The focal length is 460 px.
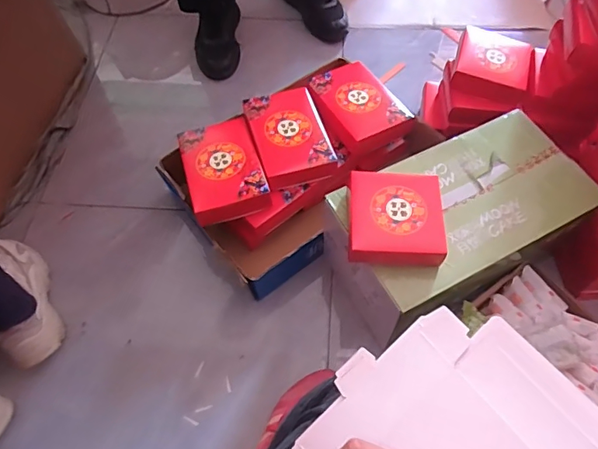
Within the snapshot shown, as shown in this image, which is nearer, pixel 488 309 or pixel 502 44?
pixel 488 309

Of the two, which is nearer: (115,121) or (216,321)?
(216,321)

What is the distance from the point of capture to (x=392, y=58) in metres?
1.157

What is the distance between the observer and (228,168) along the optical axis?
0.826 meters

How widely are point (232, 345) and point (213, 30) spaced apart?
2.573 ft

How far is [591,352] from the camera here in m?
0.698

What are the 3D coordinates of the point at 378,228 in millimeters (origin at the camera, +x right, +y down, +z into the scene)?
(110, 5, 622)

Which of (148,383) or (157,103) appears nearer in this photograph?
(148,383)

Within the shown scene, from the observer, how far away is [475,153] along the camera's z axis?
740 mm

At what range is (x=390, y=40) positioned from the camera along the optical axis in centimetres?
119.6

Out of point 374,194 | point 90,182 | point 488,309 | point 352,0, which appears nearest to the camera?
point 374,194

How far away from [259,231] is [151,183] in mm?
430

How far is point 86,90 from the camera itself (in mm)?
1168

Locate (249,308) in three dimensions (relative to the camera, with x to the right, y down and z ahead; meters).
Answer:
(-0.089, 0.153, 0.838)

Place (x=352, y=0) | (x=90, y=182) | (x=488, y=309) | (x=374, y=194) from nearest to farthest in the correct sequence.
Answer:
(x=374, y=194) < (x=488, y=309) < (x=90, y=182) < (x=352, y=0)

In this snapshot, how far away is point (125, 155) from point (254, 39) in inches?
18.02

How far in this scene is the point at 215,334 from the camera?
0.816 m

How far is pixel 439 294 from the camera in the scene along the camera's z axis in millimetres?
626

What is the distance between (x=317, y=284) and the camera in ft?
2.819

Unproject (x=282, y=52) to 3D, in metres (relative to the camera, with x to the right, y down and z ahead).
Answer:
(-0.044, -0.462, 1.239)

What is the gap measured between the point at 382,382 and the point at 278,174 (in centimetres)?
52.5

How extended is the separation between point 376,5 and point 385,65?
26.0 cm

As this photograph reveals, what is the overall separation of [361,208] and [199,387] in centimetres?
40.6
